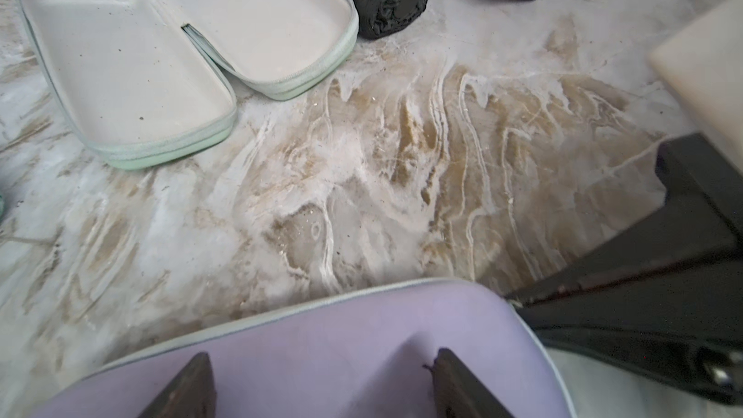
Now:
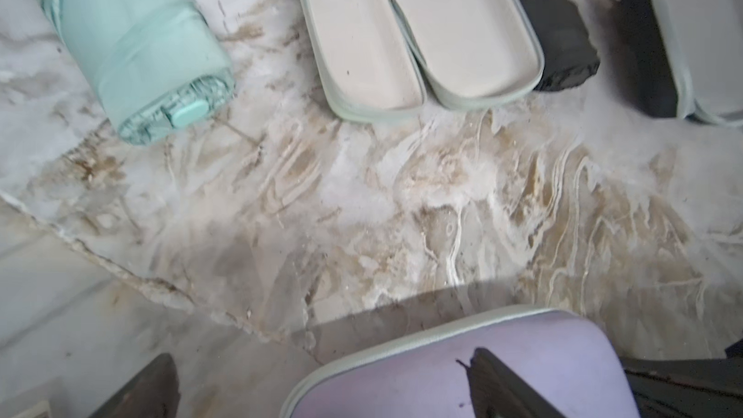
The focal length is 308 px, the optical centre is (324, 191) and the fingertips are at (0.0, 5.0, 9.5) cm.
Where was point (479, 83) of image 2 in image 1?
[304, 58]
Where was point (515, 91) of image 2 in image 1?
[337, 46]
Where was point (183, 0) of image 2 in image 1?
out of view
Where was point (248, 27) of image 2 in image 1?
[32, 124]
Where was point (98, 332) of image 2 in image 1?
out of view
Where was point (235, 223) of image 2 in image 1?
[31, 352]
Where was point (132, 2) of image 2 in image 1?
out of view
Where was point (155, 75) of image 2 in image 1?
out of view
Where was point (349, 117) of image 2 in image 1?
[146, 164]
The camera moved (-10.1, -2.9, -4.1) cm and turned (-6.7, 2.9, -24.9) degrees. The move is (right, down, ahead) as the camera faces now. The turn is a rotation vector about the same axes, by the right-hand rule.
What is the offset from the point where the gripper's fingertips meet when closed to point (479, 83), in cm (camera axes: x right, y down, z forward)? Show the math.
Match in image 1: (304, 58)
Lens distortion: small
Corrected for the turn = (304, 58) rotated by (6.7, -2.9, 24.9) degrees = (357, 15)
Shift in x = 357 - 479 = -122 px
Pixels from centre = 357 - 324 = 33 px
Depth = (focal length * move right - pixels from centre * move ahead) / shift = (308 * (-10.1) - 33 * (-4.1)) / (-122) = (-3110.8 - (-135.3)) / (-122) = -2975.5 / (-122) = 24.4 cm
Right of the camera ~ 12.3 cm
Down from the camera ~ -8.1 cm
From the fingertips = (right, down, depth) - fingertips = (12.3, -8.1, 24.4) - (0.0, 5.0, 9.5) = (12.3, -13.1, 14.9) cm
Would closing now pinch that exact spot? no
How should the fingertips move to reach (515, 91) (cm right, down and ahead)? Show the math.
Match in image 1: (337, 46)
Lens distortion: small
Corrected for the turn = (337, 46) rotated by (6.7, -2.9, 24.9) degrees = (393, 19)
Shift in x = 393 - 515 = -122 px
Pixels from centre = 393 - 324 = 69 px
Depth = (focal length * move right - pixels from centre * move ahead) / shift = (308 * (-10.1) - 69 * (-4.1)) / (-122) = (-3110.8 - (-282.9)) / (-122) = -2827.9 / (-122) = 23.2 cm
Right of the camera ~ 14.4 cm
Down from the camera ~ -7.1 cm
From the fingertips = (right, down, depth) - fingertips = (14.4, -7.1, 23.2) - (0.0, 5.0, 9.5) = (14.4, -12.1, 13.7) cm
Would closing now pinch that exact spot? no
